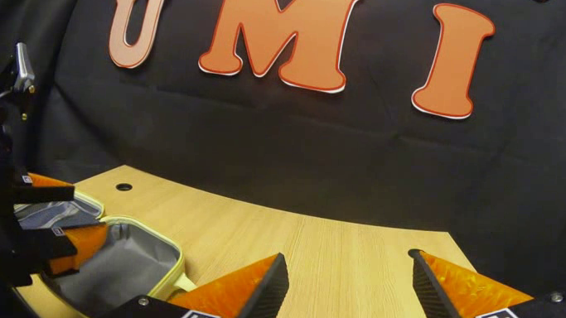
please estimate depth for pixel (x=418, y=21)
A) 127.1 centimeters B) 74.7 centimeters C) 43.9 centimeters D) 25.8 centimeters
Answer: C)
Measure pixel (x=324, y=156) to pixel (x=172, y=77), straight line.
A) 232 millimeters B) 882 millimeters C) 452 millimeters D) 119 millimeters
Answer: C)
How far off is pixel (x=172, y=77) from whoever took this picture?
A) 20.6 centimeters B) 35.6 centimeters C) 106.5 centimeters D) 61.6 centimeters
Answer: D)
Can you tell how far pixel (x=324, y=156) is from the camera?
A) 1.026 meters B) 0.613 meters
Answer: B)
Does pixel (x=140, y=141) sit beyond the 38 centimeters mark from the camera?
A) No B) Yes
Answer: B)
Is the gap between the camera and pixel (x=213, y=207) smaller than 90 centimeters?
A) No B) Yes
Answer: B)
